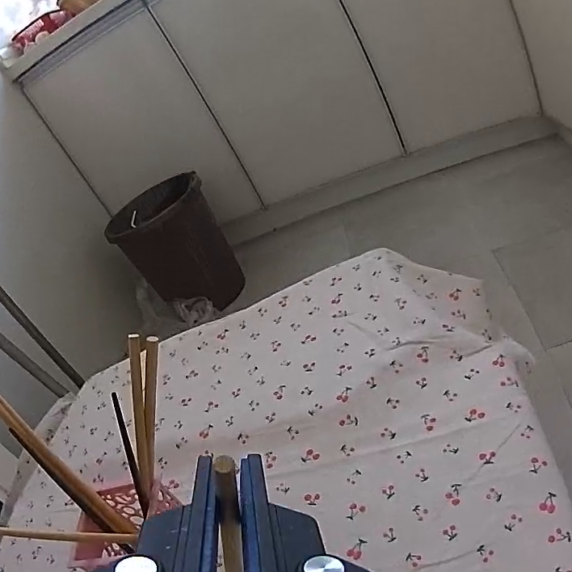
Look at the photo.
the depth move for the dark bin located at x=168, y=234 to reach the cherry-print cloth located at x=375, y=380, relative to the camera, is closer
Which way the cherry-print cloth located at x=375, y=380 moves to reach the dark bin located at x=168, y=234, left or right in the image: left.
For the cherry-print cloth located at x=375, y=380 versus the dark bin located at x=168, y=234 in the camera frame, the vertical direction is down.
